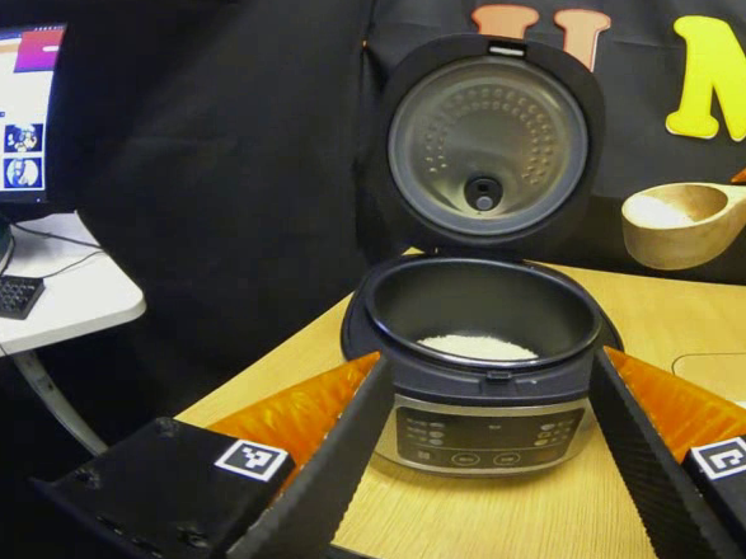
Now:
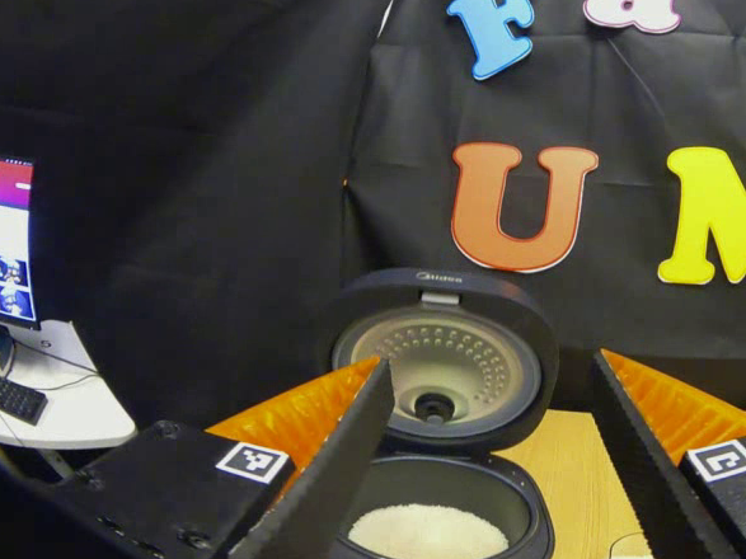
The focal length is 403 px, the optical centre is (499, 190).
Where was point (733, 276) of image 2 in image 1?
[736, 134]
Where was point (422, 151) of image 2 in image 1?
[441, 14]
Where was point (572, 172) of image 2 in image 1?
[586, 30]
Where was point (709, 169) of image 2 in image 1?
[713, 36]
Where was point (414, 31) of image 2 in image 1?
out of view
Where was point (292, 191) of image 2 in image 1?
[313, 54]
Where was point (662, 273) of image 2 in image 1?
[670, 125]
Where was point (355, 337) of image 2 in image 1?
[422, 89]
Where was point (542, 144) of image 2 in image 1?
[557, 7]
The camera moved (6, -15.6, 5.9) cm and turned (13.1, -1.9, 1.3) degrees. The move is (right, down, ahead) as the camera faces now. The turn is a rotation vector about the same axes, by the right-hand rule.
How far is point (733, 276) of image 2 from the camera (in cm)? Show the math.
Match in image 1: (736, 134)
Lens distortion: too large to triangulate
Depth by eye ≈ 63.2 cm
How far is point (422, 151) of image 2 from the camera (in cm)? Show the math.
Match in image 1: (441, 14)
Lens distortion: too large to triangulate
Depth by eye ≈ 88.5 cm
